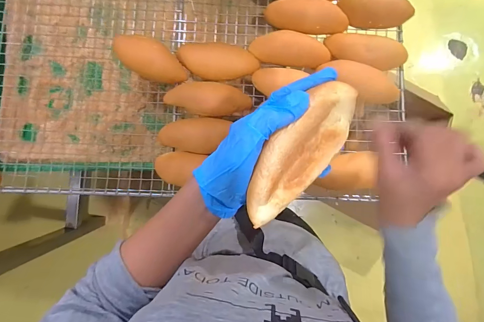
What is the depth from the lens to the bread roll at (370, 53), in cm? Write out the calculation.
Edge pixels: (324, 39), (407, 59)
True size across the view ≈ 16.4 cm
Apparent size = √((407 - 324)² + (59 - 39)²) = 85 px
Focal length ≈ 280 px
Depth = focal length · true size / apparent size = 280 · 16.4 / 85 = 54.0 cm
